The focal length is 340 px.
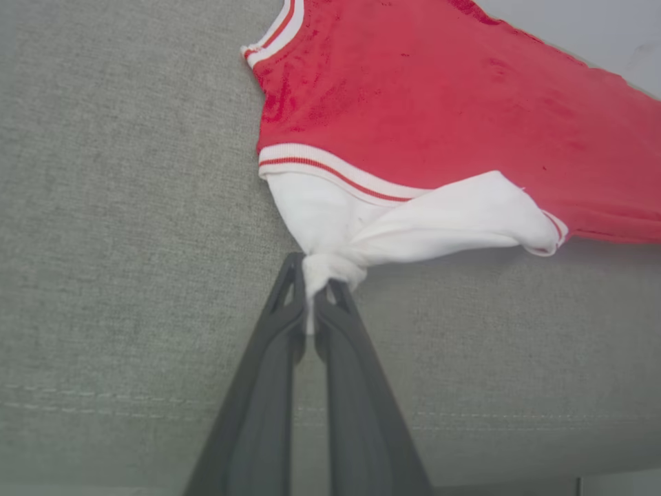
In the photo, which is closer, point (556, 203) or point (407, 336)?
point (407, 336)

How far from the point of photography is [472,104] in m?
0.257

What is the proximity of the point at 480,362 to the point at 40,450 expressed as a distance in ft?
0.630

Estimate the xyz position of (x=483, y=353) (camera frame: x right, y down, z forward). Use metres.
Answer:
(0.080, 0.055, 0.178)

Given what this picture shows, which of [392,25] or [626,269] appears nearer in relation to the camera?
[626,269]

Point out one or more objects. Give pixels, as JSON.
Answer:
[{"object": "white sleeve", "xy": [379, 226]}]

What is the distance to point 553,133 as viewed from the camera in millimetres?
277

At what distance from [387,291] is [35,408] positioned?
0.151 m

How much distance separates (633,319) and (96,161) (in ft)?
1.098

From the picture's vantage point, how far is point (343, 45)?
0.233 metres

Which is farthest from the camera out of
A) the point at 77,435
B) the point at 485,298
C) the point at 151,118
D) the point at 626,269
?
the point at 626,269

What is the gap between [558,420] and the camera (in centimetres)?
18.6

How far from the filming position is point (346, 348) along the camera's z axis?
0.236 feet

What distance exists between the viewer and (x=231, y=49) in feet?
0.659

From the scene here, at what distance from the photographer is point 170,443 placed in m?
0.127

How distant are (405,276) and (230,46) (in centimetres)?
17.5

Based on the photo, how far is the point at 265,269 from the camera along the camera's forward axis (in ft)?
0.518

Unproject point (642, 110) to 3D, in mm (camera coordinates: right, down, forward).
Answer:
(376, -165, 387)
